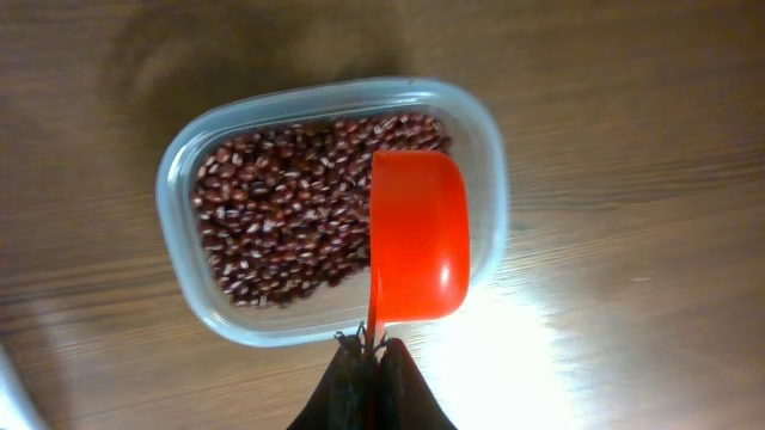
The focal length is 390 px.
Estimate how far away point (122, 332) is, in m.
0.251
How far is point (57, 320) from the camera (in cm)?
24.2
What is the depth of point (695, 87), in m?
0.278
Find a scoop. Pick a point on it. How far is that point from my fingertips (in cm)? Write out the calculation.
Where the fingertips would meet: at (378, 356), depth: about 9.5 cm
Scoop: at (418, 201), depth: about 11.8 cm
Ahead = object depth - fingertip depth = 11.8 - 9.5 = 2.3 cm
Right of the fingertips: about 1.2 cm
Down from the fingertips: about -3.9 cm
Distance = sqrt(ahead^2 + right^2 + down^2) = sqrt(2.3^2 + 1.2^2 + (-3.9)^2) = 4.7 cm
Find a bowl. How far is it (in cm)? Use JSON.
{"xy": [330, 314], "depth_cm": 20.3}
